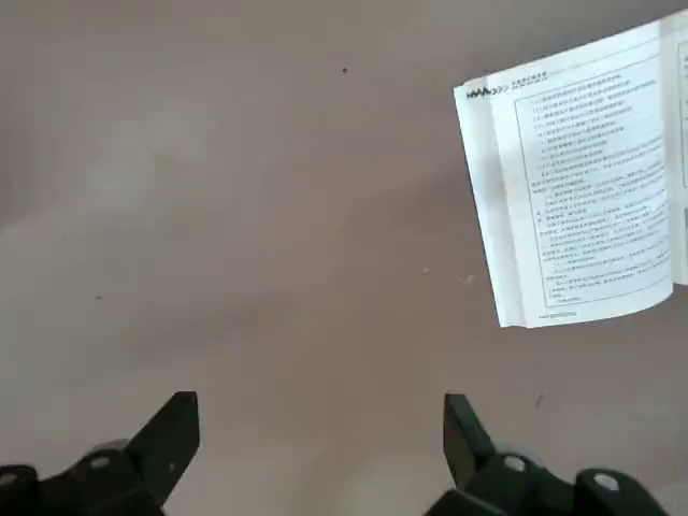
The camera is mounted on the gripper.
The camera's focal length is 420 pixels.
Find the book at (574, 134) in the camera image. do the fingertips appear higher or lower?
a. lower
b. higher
a.
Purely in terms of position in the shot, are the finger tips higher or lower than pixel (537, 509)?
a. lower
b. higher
b.
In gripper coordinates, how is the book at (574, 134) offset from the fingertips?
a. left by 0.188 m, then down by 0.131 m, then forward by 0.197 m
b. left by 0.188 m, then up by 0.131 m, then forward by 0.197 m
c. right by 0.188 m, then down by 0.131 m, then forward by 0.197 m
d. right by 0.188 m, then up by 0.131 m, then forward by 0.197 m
d.
